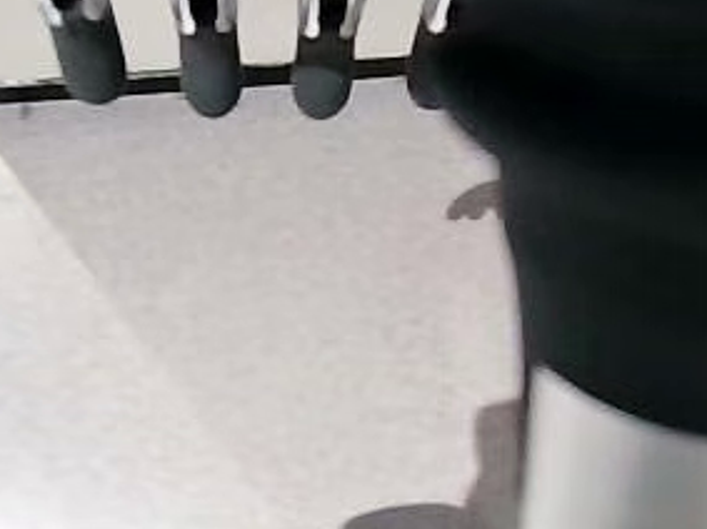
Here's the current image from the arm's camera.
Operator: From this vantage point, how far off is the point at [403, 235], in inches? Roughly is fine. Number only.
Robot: 23
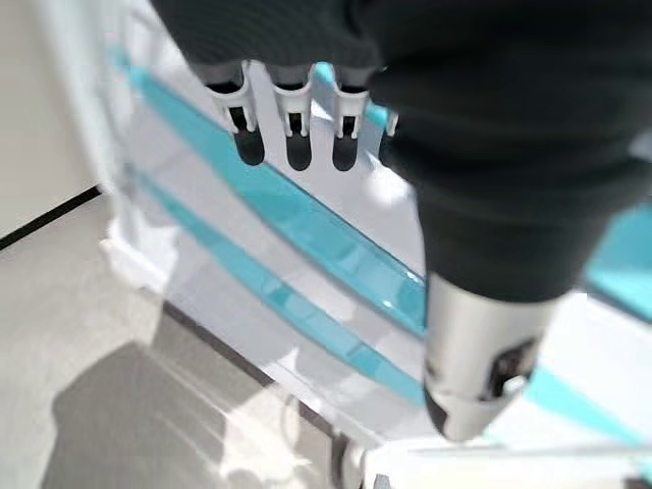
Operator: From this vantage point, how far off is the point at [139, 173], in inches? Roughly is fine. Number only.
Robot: 10
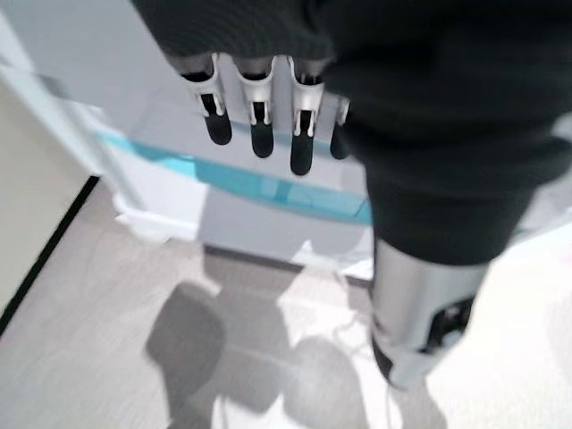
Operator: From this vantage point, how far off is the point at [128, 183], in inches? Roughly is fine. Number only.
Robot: 12
